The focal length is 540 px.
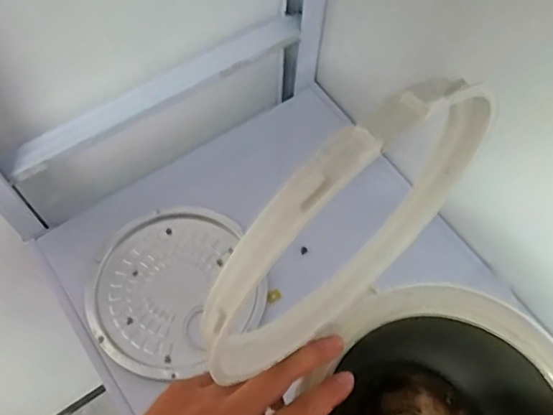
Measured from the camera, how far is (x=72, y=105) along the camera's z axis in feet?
1.875

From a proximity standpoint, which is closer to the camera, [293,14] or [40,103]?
[40,103]

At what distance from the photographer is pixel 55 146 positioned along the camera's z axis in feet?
1.773

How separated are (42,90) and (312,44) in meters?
0.298

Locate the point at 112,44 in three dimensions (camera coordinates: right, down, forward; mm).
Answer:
(-168, -166, 553)

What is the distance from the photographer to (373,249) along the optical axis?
0.368m

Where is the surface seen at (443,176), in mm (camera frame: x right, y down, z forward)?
(106, -19, 344)

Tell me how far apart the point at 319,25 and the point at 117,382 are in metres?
0.437

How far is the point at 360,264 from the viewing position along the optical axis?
0.370 metres

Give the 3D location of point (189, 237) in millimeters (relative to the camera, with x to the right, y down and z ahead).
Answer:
(-96, 33, 602)

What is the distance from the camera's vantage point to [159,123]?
63.9 cm

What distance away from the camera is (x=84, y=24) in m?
0.515

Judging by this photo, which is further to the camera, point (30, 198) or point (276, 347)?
point (30, 198)

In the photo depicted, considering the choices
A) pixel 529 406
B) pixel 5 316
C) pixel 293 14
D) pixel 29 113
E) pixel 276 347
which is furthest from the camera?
pixel 5 316

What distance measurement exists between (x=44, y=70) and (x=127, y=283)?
0.751 feet

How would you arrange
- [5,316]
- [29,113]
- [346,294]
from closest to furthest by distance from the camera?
[346,294]
[29,113]
[5,316]

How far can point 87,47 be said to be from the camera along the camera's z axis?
53.7 centimetres

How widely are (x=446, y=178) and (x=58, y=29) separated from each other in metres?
0.374

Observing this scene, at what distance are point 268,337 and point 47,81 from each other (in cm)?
35.7

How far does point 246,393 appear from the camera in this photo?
1.081ft

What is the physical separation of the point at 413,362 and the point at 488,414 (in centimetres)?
7.4

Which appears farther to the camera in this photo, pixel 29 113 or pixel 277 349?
pixel 29 113

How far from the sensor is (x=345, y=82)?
2.174 ft
